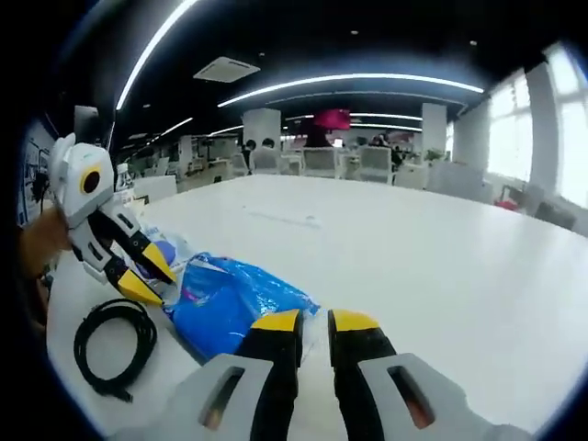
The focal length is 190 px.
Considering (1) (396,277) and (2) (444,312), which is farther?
(1) (396,277)

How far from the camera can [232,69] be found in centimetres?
231.4

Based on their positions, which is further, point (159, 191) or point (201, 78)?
point (201, 78)

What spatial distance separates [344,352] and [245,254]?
9.65 inches

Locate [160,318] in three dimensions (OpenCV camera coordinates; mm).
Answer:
(-168, 104, 144)

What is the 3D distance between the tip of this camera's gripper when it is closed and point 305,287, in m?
0.10

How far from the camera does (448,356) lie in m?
0.11

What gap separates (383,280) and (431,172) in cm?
151.4

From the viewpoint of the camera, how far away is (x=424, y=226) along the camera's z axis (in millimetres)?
398

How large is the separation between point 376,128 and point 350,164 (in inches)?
89.21

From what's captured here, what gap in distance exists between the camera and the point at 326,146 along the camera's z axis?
2263 mm

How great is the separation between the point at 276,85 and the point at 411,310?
4.43 m

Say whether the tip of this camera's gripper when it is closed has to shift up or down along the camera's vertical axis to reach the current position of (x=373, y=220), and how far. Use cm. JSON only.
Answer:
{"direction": "up", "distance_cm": 6.4}

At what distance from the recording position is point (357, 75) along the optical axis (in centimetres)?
284.1

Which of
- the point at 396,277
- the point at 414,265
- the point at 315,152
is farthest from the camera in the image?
the point at 315,152

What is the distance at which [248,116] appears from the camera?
4.17 metres

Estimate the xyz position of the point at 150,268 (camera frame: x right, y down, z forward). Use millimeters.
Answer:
(-167, 46, 142)

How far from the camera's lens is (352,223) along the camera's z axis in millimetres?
410

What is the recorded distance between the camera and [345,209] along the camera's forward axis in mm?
500

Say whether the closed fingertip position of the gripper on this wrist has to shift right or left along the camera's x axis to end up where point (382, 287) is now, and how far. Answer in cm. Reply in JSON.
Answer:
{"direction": "right", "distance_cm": 7.2}

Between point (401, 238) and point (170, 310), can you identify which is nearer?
point (170, 310)

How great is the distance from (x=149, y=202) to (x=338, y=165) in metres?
2.29

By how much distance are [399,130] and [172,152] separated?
19.112 ft

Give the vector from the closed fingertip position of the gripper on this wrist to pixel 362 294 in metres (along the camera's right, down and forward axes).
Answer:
(0.044, 0.025, 0.080)

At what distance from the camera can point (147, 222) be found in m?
0.40

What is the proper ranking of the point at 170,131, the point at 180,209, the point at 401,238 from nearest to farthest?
the point at 401,238 → the point at 180,209 → the point at 170,131

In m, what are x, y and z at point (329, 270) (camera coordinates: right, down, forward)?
(0.020, 0.062, 0.253)
